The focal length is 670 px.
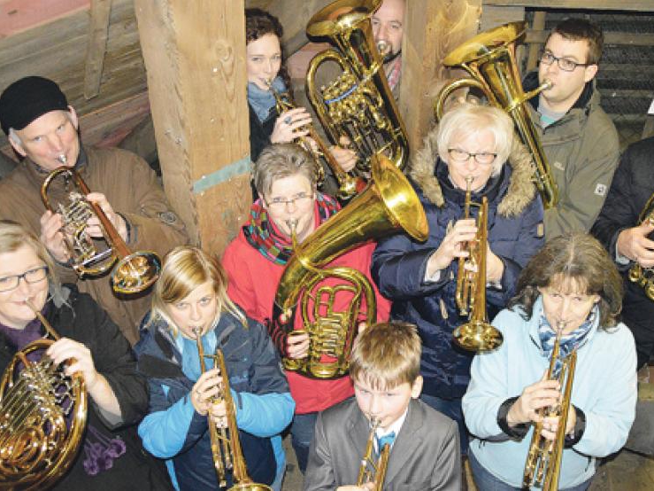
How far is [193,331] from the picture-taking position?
3.07m

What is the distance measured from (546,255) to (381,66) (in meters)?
1.73

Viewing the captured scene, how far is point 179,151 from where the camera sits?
11.2 ft

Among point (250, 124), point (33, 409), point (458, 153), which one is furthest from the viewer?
point (250, 124)

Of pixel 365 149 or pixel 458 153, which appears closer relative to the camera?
pixel 458 153

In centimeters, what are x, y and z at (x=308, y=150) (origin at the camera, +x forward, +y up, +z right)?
(390, 55, -11)

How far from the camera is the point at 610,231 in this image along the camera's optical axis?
12.3 ft

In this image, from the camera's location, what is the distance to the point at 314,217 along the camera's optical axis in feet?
11.4

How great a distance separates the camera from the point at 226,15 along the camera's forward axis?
317cm

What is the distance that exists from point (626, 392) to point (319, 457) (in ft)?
4.60

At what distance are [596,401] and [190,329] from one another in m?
1.88

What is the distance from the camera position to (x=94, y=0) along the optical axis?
12.0 ft

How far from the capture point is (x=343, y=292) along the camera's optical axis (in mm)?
3591

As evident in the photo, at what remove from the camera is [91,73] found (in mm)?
4392

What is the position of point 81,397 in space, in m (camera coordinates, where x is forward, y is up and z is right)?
(2.78, -0.62, -1.01)

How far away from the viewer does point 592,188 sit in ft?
12.5

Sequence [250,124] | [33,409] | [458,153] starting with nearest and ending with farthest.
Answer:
[33,409], [458,153], [250,124]

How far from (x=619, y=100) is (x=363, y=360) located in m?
6.65

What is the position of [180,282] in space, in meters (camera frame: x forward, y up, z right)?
(2.99, -0.16, -0.65)

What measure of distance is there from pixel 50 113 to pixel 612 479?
403 cm

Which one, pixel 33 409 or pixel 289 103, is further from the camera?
pixel 289 103

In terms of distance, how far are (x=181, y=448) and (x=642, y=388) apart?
9.28 ft

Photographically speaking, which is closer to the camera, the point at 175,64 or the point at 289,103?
the point at 175,64
